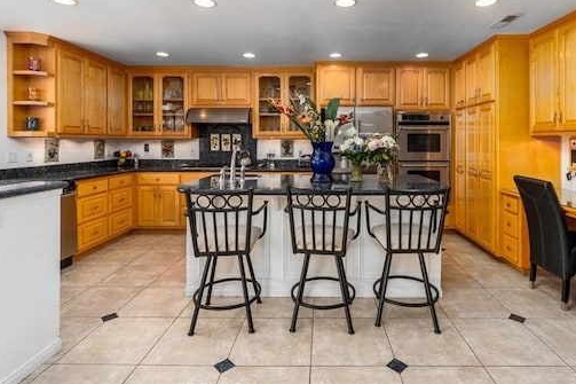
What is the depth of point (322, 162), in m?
3.340
